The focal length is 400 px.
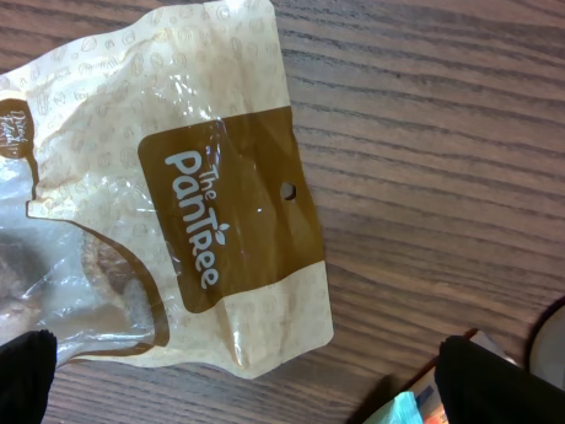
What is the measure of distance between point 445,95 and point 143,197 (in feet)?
0.425

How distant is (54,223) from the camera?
144 millimetres

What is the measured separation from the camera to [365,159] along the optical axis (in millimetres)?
174

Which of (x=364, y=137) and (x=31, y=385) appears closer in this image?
(x=31, y=385)

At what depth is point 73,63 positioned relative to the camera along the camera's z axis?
14.2cm

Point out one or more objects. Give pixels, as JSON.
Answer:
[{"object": "clear-and-brown plastic snack pouch", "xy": [215, 235]}]

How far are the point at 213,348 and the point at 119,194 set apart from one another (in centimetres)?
7.2

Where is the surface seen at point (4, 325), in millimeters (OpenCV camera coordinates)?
(-108, 44, 146)

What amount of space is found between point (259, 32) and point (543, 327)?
0.617ft

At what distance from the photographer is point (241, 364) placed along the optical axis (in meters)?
0.168

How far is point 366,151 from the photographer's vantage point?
173 mm

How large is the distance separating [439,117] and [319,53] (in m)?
0.058

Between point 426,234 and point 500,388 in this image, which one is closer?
point 500,388

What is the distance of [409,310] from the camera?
0.637ft

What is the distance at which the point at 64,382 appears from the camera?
181 mm

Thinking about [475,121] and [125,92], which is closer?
[125,92]

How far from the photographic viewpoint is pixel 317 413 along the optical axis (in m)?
0.202

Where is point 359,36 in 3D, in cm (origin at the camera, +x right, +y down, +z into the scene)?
(3.1, -7.1, 16.2)
